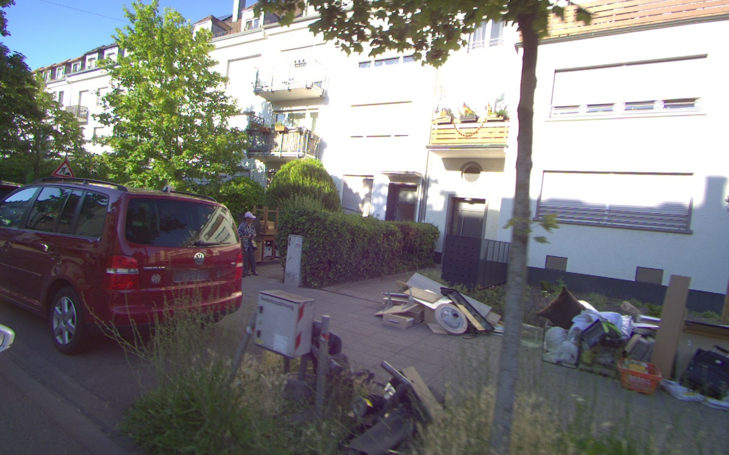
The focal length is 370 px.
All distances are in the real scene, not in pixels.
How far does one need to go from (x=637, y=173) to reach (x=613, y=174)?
54 centimetres

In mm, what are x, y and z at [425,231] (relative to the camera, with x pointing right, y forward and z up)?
(1973, 12502, 194)

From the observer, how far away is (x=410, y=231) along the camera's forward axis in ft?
38.6

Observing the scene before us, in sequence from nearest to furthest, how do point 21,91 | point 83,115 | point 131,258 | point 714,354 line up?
point 131,258
point 714,354
point 21,91
point 83,115

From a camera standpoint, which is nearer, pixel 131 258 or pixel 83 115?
pixel 131 258

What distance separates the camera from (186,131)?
1457cm

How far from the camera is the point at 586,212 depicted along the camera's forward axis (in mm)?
10809

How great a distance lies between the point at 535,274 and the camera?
6.94 feet

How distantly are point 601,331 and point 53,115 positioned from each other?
29.3 m

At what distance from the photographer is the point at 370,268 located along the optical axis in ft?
32.1

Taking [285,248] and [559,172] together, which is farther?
[559,172]

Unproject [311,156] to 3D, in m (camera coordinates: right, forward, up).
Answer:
(-2.48, 17.03, 3.57)

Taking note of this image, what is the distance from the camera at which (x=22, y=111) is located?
14.3 meters

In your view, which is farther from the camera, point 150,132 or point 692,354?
point 150,132

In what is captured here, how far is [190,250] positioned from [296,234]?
173 inches

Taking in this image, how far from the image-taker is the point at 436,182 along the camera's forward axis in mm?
14535

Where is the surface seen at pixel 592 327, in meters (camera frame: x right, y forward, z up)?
(2.95, 4.88, -1.12)

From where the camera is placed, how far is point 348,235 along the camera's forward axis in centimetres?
830

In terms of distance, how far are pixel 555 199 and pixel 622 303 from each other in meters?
3.88

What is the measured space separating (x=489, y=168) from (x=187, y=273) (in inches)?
469

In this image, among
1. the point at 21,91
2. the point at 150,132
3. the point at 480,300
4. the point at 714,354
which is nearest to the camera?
the point at 714,354

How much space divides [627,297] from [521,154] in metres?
8.04

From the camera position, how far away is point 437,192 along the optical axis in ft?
47.6
